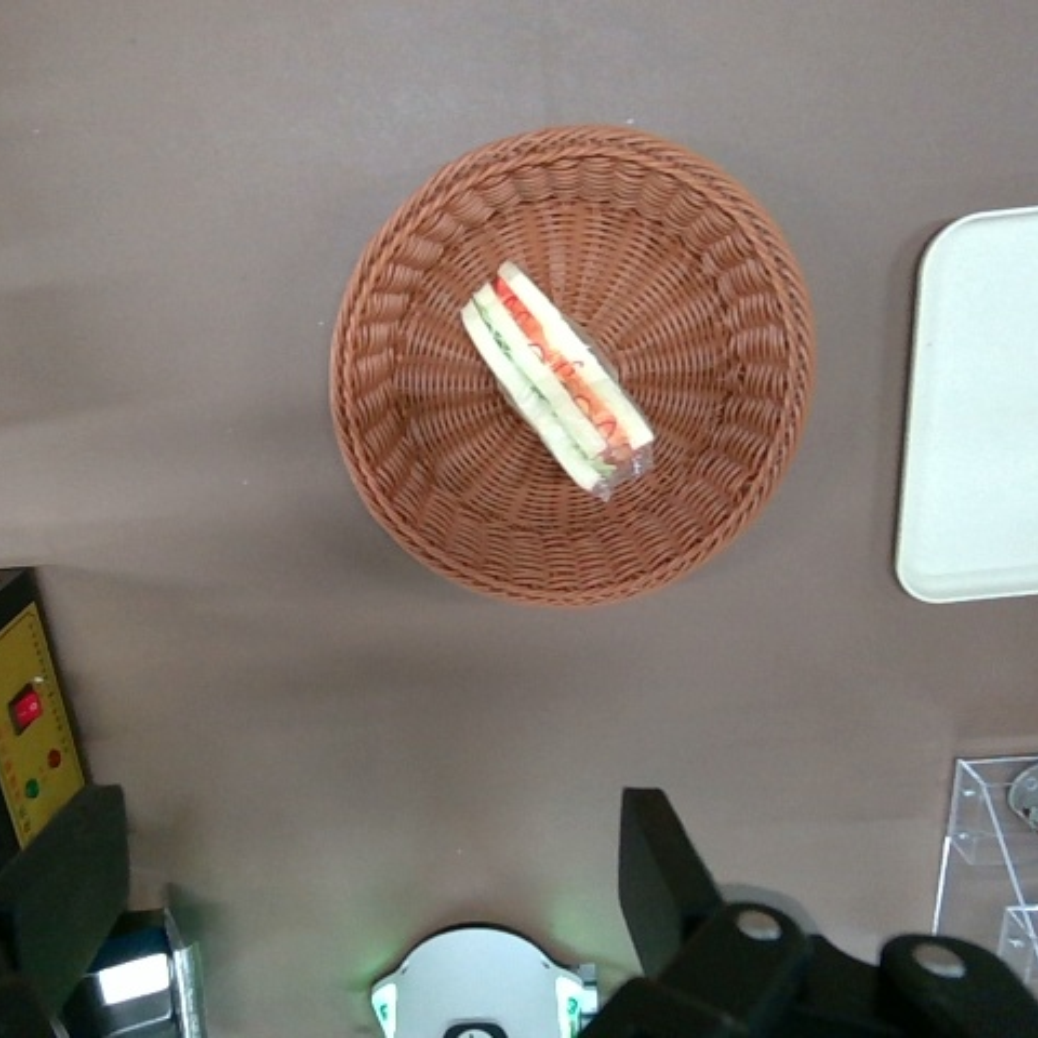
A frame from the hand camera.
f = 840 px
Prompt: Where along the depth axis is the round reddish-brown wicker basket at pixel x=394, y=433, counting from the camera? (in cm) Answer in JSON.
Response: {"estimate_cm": 55.7}

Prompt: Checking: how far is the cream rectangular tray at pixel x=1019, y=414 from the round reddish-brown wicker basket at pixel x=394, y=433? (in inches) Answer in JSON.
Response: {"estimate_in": 16.6}

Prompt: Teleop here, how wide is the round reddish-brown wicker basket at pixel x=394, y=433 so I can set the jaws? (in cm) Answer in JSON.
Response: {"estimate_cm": 29.0}

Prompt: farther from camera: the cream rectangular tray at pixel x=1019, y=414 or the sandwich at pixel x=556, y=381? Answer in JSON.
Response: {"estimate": "cream rectangular tray"}

